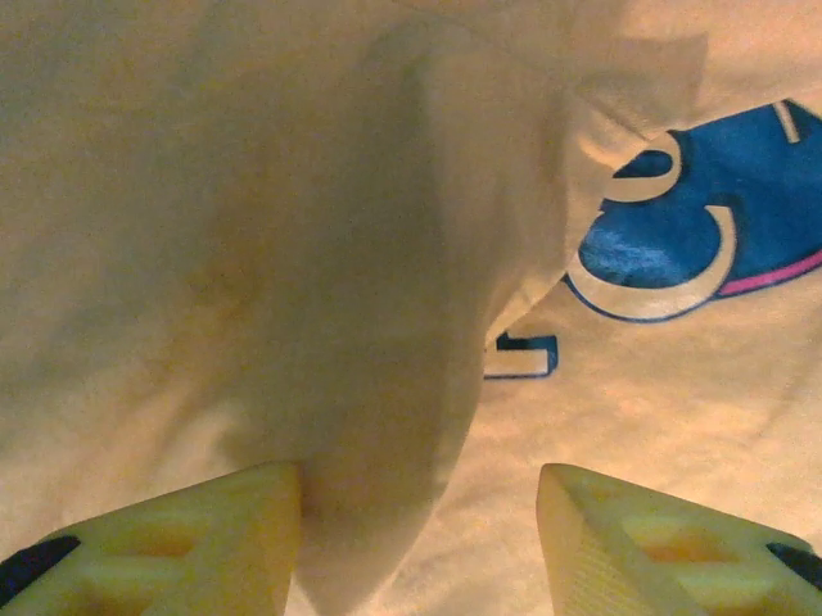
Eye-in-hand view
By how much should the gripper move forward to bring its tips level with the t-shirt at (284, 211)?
The t-shirt at (284, 211) is 0.037 m ahead.
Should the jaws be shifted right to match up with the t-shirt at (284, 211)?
no
